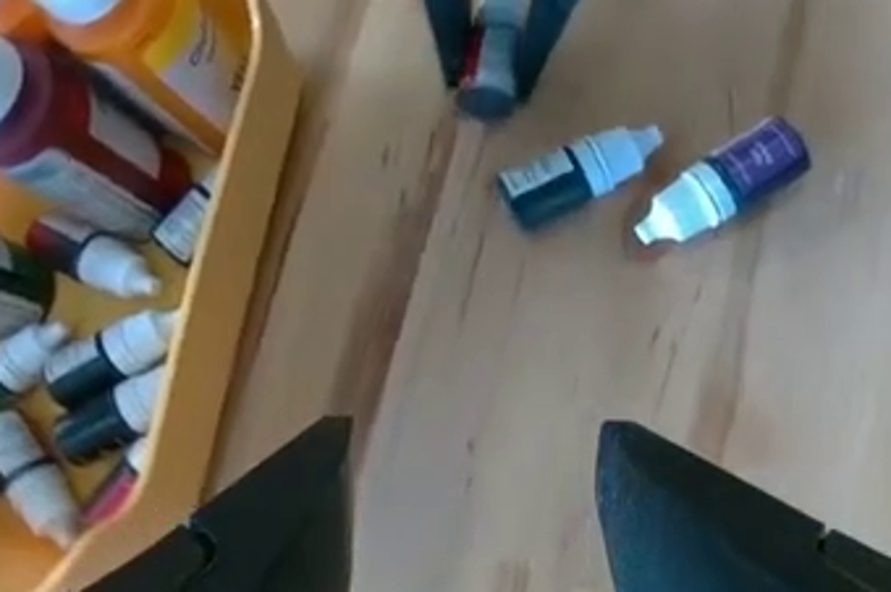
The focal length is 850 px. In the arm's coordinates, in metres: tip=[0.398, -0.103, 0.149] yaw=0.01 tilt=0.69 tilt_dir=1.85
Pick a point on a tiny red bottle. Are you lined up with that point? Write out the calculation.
Tiny red bottle: at (486, 69)
Where the gripper would land, going straight down: (558, 532)
Error right in the image: about -0.011 m
Error up in the image: about 0.129 m
Image right, in the arm's axes = (cos(yaw), sin(yaw)) = (cos(0.01), sin(0.01)) = (1.000, 0.010)
Image up, in the arm's axes = (-sin(yaw), cos(yaw)) = (-0.010, 1.000)
Move = error right * image right + error up * image up = -0.011 * (1.000, 0.010) + 0.129 * (-0.010, 1.000) = (-0.012, 0.129) m
Target = tip + move = (0.398, -0.103) + (-0.012, 0.129) = (0.386, 0.026) m
Distance to move = sqrt((-0.012)^2 + 0.129^2) = 0.130 m
Lined up (within 0.02 m)? 0.130 >= 0.02, so no
